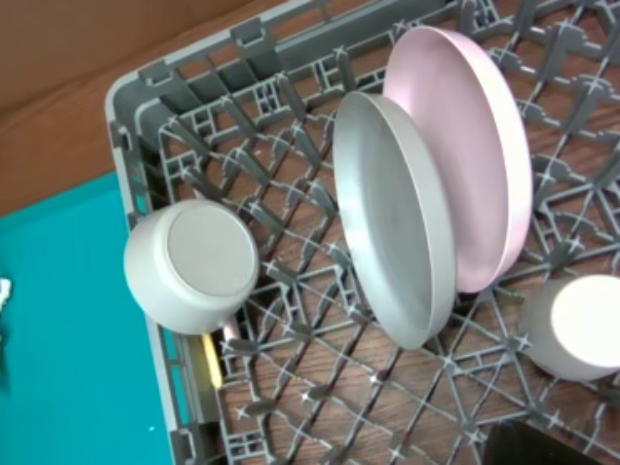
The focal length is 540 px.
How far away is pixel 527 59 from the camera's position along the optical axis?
51.7 centimetres

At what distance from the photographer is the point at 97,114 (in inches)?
24.49

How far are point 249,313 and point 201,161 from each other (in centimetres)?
16.7

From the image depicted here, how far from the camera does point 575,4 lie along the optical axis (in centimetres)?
51.2

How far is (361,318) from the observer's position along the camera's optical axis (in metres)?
0.479

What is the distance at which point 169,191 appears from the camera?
55.4cm

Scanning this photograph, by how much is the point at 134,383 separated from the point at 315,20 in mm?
395

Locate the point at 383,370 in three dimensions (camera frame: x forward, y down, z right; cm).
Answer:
(47.3, 11.8, 6.1)

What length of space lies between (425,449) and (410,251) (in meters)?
0.172

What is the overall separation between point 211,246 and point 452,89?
0.700 ft

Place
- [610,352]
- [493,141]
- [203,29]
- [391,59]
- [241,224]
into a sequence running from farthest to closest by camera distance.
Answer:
[203,29] > [241,224] > [391,59] > [610,352] > [493,141]

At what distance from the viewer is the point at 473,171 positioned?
388 millimetres

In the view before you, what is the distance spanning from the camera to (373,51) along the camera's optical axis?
55.1 centimetres

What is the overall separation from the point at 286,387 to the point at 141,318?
17.0 centimetres

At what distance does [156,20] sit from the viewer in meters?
0.590

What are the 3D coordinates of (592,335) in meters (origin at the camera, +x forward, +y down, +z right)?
(0.359, 0.064, 0.171)

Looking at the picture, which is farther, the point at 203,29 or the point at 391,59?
the point at 203,29

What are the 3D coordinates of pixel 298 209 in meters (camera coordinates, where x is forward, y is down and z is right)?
(0.531, -0.022, -0.013)

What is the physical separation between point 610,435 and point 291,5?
42.3cm

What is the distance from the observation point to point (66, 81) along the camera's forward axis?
2.091ft

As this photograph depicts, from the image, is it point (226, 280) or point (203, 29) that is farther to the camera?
point (203, 29)

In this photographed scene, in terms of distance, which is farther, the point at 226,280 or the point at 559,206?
the point at 559,206

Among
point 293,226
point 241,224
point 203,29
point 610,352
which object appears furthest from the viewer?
point 203,29
